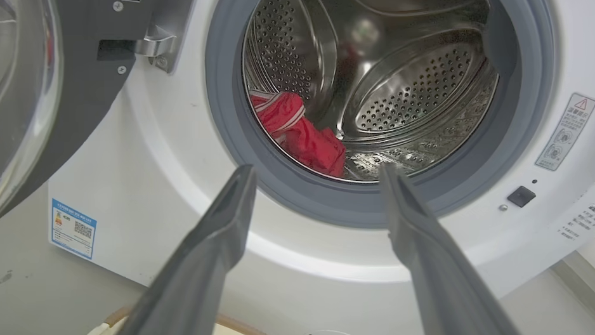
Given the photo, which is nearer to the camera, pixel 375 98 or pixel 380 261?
pixel 380 261

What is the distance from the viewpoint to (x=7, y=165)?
0.559 ft

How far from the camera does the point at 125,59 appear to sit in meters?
0.274

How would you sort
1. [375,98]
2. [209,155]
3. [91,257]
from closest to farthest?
[209,155]
[91,257]
[375,98]

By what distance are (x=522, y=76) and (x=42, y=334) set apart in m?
0.678

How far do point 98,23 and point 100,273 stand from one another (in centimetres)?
46.6

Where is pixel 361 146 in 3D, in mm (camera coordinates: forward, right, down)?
(755, 156, -50)

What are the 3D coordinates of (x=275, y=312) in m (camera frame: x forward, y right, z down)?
(0.512, -0.034, 0.231)

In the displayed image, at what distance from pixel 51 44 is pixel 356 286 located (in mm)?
417

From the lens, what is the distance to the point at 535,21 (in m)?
0.238

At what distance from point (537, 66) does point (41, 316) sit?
2.286 feet

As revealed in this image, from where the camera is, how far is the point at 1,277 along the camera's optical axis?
493 mm

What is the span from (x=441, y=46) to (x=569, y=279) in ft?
4.657

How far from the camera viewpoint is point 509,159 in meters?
0.311

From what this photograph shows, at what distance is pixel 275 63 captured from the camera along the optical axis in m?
0.696

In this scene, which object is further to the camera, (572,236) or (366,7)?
(366,7)

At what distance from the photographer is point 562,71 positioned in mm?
257

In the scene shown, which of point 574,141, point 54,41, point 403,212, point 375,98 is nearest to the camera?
point 403,212

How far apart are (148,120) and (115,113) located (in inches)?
1.31

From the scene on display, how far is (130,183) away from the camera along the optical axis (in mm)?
410

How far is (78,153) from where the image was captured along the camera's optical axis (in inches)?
15.73

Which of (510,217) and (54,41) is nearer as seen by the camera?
(54,41)

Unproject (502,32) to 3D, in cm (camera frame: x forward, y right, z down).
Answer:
(28.5, 20.2, -13.3)
